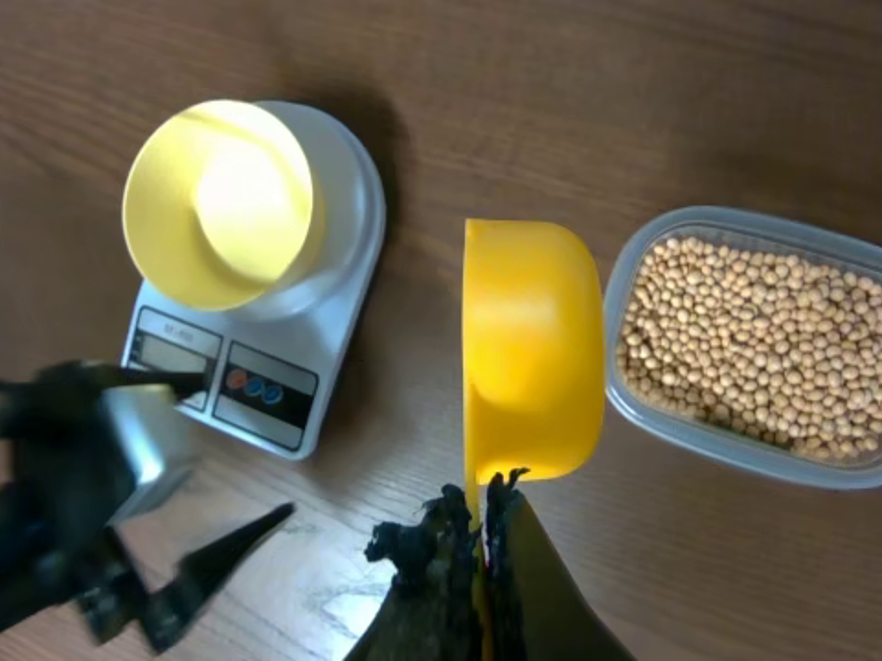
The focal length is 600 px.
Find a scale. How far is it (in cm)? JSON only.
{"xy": [265, 347], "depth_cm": 38.9}
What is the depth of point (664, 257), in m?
0.317
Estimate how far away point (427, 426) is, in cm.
38.9
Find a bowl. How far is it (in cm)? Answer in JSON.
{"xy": [734, 228], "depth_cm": 29.9}
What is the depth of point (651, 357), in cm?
31.7
